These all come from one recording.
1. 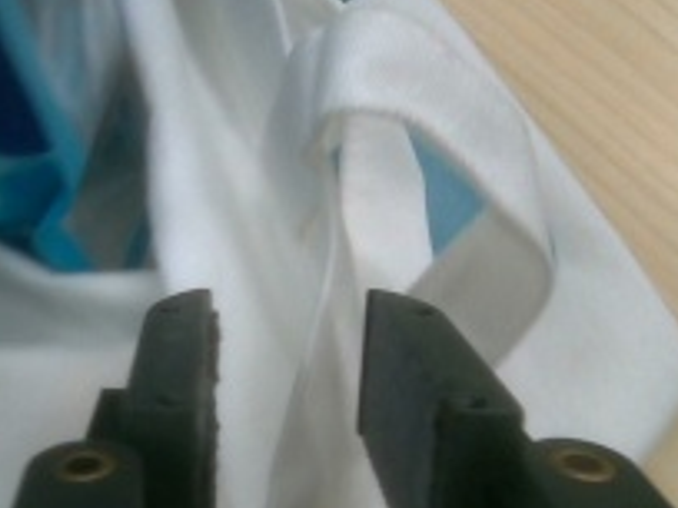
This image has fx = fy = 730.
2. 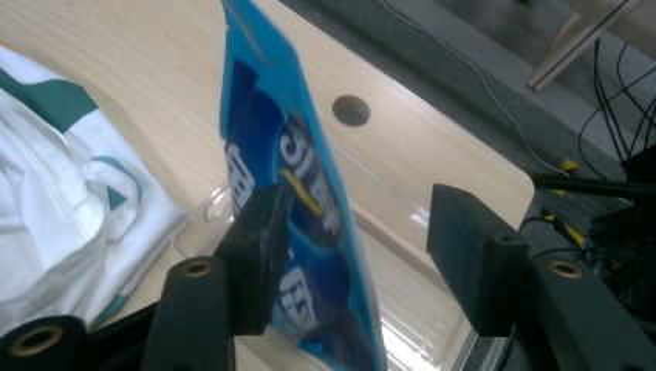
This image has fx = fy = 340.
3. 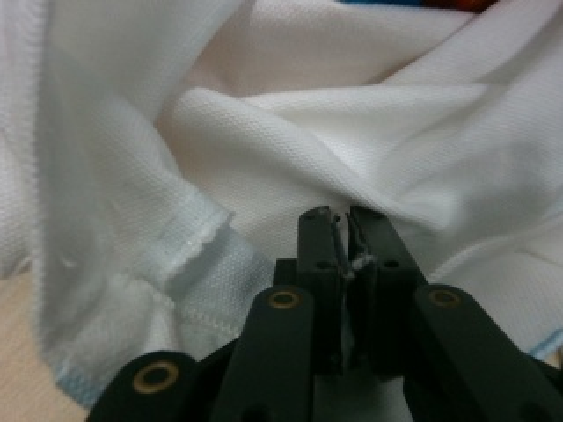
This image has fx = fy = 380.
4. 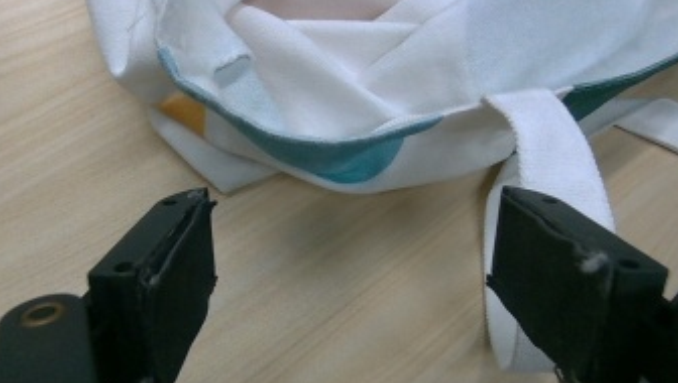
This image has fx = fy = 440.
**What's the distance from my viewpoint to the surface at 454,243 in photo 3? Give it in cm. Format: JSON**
{"answer_cm": 10.7}

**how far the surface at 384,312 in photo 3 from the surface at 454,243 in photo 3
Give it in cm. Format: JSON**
{"answer_cm": 4.5}

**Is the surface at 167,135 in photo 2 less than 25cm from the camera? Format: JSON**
{"answer": false}

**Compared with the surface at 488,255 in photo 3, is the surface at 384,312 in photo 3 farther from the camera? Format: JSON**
{"answer": false}

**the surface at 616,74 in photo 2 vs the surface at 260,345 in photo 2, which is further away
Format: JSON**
{"answer": "surface at 616,74 in photo 2"}

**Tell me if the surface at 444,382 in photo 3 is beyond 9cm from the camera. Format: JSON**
{"answer": false}

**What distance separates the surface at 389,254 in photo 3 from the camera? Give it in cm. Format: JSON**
{"answer_cm": 7.8}

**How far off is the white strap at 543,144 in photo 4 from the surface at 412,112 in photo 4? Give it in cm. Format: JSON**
{"answer_cm": 6.3}

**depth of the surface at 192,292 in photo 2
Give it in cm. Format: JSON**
{"answer_cm": 6.0}

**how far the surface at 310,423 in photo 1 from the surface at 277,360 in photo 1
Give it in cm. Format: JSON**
{"answer_cm": 1.8}

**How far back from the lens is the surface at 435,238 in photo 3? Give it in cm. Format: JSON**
{"answer_cm": 10.3}

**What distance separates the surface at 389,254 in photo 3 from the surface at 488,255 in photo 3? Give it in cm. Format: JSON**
{"answer_cm": 5.3}

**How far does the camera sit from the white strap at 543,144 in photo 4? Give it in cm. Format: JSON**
{"answer_cm": 11.4}

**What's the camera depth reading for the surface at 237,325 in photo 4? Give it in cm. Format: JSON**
{"answer_cm": 16.0}

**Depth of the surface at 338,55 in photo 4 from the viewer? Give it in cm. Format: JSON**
{"answer_cm": 17.3}

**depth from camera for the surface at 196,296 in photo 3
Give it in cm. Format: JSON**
{"answer_cm": 9.0}

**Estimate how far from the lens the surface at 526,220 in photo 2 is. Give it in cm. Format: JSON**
{"answer_cm": 110.9}

